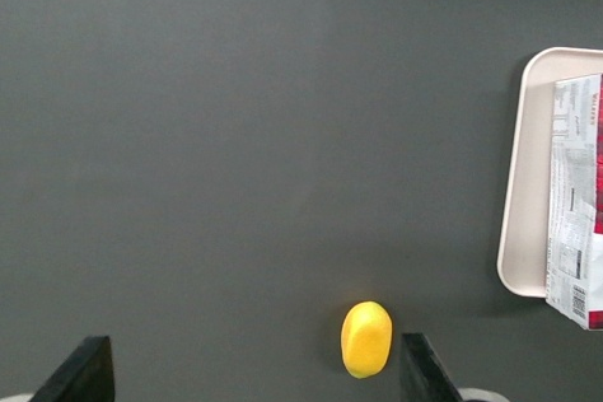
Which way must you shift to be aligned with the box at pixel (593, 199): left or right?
Right.
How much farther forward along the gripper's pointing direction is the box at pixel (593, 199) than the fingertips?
29.1 centimetres.
